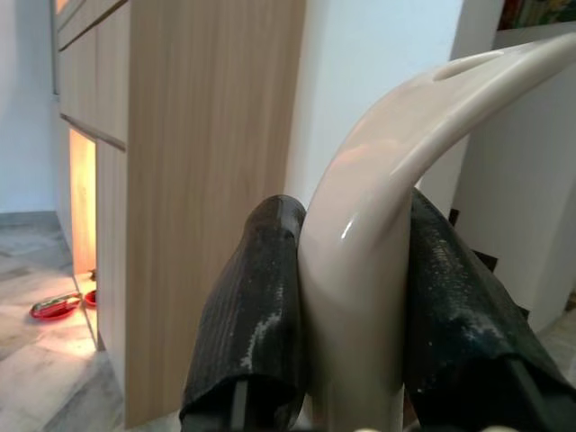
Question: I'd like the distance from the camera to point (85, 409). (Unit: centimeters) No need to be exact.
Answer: 99

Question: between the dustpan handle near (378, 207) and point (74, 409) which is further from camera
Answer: point (74, 409)

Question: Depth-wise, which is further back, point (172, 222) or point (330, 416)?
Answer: point (172, 222)

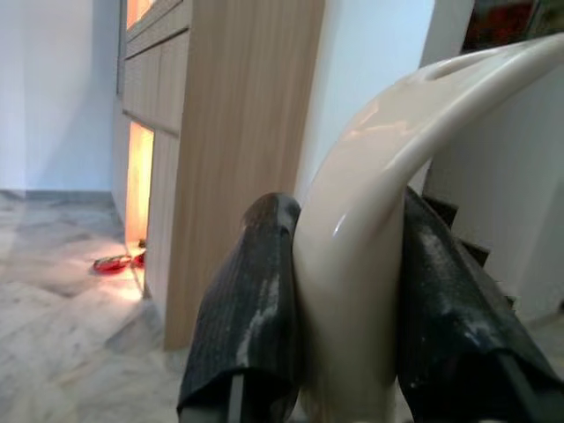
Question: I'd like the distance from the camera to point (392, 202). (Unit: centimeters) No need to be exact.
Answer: 6

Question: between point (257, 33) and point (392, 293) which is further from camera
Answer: point (257, 33)

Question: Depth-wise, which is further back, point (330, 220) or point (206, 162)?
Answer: point (206, 162)

